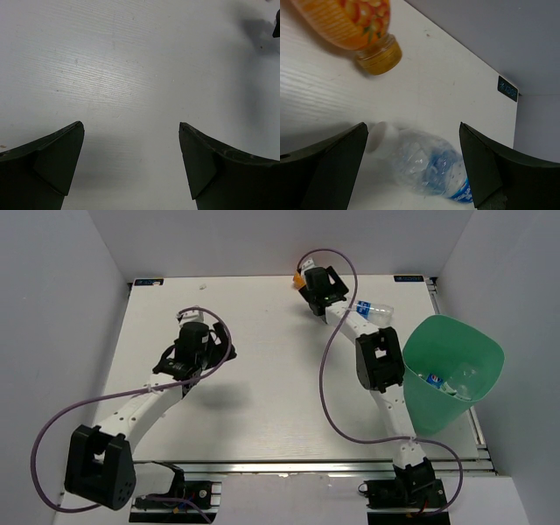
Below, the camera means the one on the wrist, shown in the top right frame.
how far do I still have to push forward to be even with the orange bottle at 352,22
3.2 centimeters or so.
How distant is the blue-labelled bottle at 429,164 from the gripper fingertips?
Around 4.0 centimeters, I'd say.
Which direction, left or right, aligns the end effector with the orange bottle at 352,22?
Should be left.
